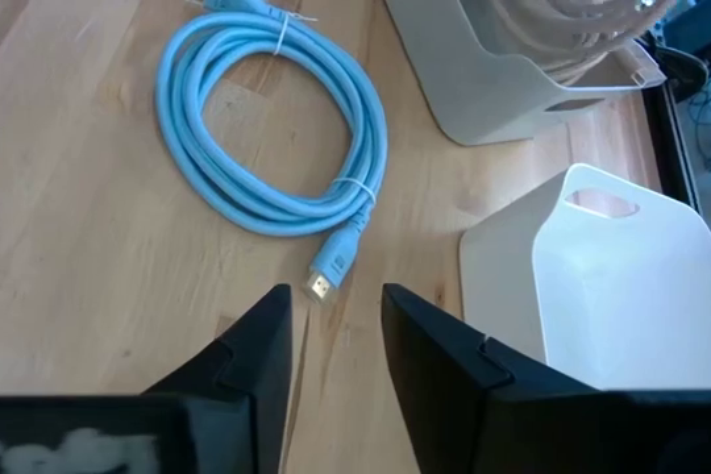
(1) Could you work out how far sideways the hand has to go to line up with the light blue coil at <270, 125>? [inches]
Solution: Best guess: 1.2 inches to the left.
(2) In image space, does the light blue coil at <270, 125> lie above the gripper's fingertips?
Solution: Yes.
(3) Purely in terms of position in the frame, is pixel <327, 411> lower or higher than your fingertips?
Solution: Pixel <327, 411> is lower in the frame.
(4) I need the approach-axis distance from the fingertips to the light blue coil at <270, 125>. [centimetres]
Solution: Still 15.7 centimetres.
